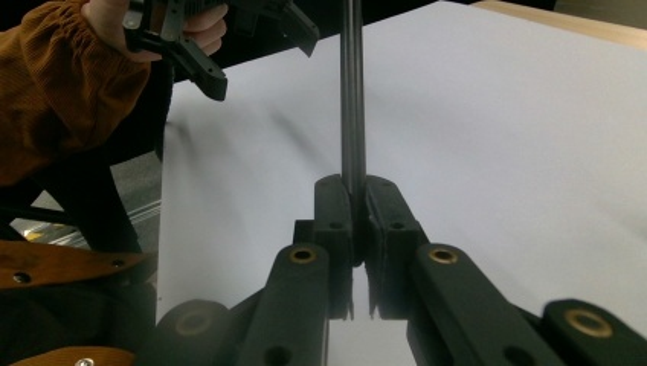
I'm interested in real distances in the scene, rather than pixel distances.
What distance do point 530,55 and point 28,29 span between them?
0.49 metres

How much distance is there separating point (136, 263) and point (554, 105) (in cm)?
48.6

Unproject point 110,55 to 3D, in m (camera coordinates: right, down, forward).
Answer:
(-0.189, -0.112, 0.292)

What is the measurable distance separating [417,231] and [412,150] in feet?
0.73

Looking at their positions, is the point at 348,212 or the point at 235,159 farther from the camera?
the point at 235,159

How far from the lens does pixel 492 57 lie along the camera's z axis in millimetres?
389

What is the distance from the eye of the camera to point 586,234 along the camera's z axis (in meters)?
0.20

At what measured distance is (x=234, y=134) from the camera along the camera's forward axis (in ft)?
1.21

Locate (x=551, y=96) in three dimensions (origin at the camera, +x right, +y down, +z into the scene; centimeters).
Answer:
(21.4, -8.0, 30.8)

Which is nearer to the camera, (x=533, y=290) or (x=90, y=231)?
(x=533, y=290)

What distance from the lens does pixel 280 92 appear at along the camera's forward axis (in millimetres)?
428

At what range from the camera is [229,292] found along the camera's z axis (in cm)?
21.5

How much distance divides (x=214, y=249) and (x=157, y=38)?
15.1 centimetres

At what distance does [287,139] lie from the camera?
1.114 ft

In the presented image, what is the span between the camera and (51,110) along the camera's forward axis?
0.30 meters

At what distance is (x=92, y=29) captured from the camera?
282 mm

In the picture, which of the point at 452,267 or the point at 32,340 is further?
the point at 32,340

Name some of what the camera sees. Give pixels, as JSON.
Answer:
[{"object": "thin black stick", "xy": [351, 92]}]
